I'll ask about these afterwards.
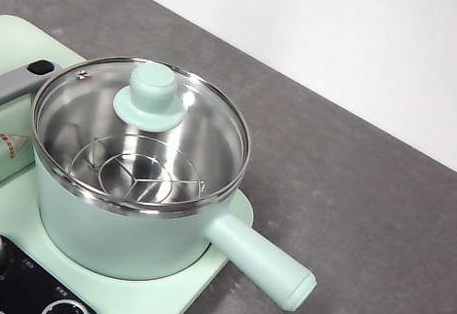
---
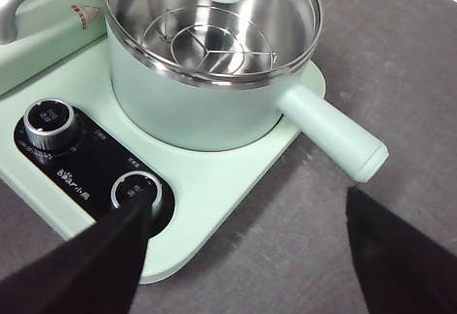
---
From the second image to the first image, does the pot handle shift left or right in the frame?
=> left
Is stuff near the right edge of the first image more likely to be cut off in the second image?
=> yes
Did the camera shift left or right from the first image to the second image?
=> left
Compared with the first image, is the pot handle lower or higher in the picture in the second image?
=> higher
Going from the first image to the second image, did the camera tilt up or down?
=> down
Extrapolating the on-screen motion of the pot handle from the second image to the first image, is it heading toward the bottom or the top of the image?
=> the bottom
